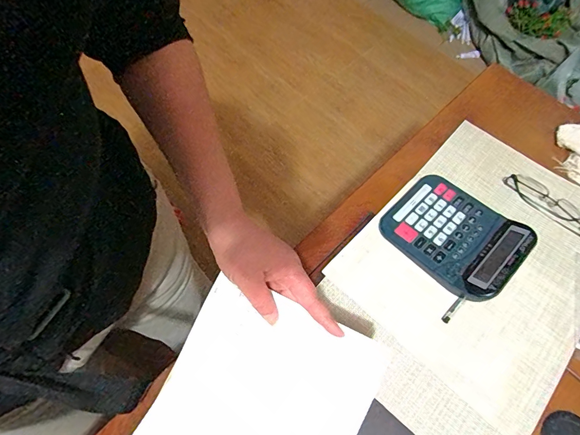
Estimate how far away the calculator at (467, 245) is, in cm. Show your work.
Opposite edges: (404, 194), (511, 276)
Actual span ≈ 18.7 cm
Span in the image = √((511 - 404)² + (276 - 194)²) = 135 px
Focal length ≈ 380 px
Depth = focal length · actual span / span in the image = 380 · 18.7 / 135 = 52.6 cm
